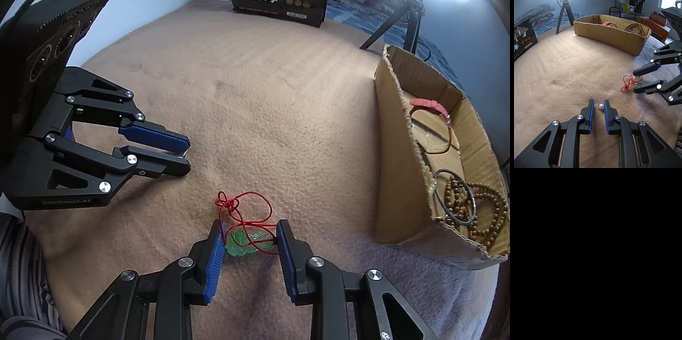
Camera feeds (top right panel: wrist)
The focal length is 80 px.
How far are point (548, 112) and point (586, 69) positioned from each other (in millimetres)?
117

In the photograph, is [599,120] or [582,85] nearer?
[599,120]

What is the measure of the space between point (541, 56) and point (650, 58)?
351mm

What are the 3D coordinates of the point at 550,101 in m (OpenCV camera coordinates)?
(-0.089, 0.033, 0.128)

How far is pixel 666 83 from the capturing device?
86 mm

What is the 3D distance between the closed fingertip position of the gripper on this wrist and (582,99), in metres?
0.027

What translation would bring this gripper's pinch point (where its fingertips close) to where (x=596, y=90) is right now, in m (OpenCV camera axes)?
(-0.003, -0.020, 0.010)

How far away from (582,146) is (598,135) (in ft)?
0.103

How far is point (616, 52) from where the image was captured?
0.199 m

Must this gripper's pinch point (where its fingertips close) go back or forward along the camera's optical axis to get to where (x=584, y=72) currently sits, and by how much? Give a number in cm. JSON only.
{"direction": "forward", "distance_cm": 3.2}

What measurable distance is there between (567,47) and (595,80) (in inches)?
6.16

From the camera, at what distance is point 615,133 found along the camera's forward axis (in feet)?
0.223

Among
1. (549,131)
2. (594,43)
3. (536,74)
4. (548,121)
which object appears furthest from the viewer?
(594,43)

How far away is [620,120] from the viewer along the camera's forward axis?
7.3 cm

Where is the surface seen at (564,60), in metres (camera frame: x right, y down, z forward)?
(-0.085, -0.059, 0.184)

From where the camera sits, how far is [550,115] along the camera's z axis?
0.373 feet

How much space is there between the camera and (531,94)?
0.434ft

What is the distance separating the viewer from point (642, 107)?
0.122m

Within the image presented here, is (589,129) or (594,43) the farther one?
(594,43)

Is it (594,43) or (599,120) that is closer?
(599,120)

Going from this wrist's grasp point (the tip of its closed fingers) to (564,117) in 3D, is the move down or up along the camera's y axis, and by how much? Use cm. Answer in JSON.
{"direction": "down", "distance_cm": 2.5}

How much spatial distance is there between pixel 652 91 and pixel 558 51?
0.258 meters

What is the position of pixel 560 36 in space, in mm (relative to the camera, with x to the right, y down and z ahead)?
(-167, -213, 280)

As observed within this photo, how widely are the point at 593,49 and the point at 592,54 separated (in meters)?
0.023

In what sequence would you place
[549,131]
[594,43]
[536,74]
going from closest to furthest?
[549,131] → [536,74] → [594,43]

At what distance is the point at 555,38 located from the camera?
0.268 meters

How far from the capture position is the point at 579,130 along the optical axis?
0.067 metres
